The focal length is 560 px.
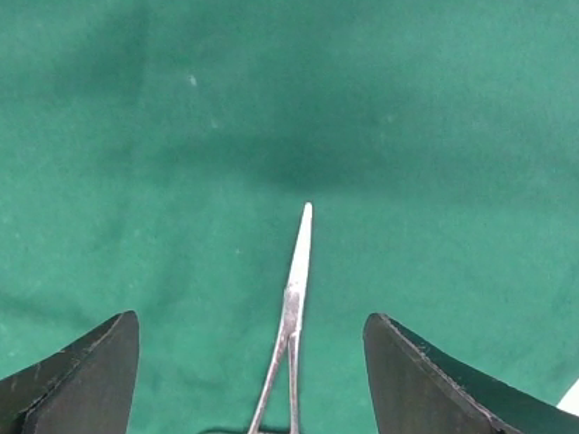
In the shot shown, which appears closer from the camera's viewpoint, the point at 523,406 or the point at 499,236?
the point at 523,406

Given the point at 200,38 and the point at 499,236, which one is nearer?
the point at 200,38

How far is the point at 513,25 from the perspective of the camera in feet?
0.534

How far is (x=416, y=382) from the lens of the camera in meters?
0.103

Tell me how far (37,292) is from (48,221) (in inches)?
1.43

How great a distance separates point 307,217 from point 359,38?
62mm

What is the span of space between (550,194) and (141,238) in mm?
143

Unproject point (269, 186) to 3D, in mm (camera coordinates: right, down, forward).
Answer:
(-7, -10, 191)

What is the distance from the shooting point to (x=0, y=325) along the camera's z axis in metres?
0.225

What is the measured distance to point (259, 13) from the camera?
0.532 feet

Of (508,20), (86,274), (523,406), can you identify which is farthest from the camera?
(86,274)

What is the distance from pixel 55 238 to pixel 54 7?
0.272 feet

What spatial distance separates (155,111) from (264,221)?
53mm

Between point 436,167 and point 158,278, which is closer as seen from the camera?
point 436,167

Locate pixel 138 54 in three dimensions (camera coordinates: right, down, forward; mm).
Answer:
(-46, -49, 169)

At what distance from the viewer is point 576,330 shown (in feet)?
0.718

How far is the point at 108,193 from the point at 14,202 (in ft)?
0.120

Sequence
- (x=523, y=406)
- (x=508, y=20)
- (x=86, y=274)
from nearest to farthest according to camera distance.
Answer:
(x=523, y=406) < (x=508, y=20) < (x=86, y=274)

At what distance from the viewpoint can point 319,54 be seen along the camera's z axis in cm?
16.8

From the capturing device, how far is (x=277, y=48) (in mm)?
167

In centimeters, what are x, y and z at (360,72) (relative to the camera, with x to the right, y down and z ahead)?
(2.1, -4.3, 17.0)

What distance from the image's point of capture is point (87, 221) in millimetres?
199

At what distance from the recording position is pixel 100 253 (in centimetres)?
20.6
